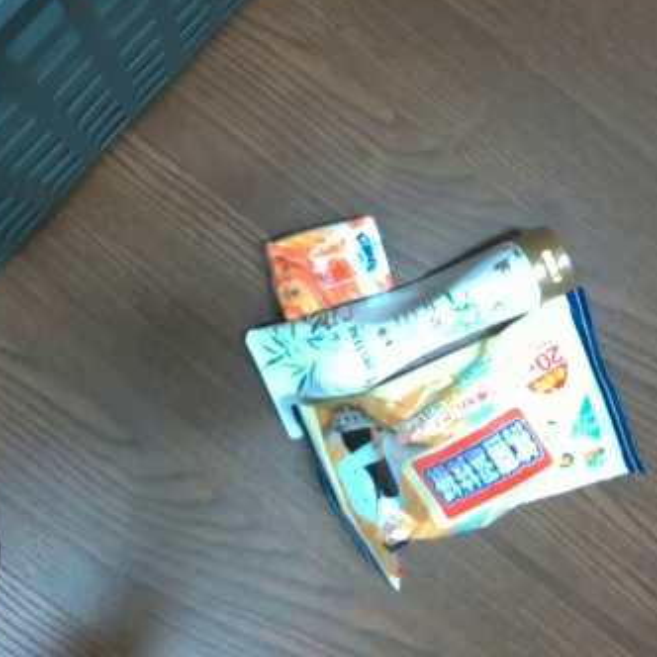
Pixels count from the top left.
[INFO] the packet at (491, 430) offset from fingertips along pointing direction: 0.268 m
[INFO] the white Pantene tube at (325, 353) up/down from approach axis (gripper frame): Down by 0.138 m
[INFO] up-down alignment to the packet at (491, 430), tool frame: Down by 0.186 m
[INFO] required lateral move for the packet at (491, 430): Right
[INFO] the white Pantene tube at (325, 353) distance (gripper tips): 0.316 m
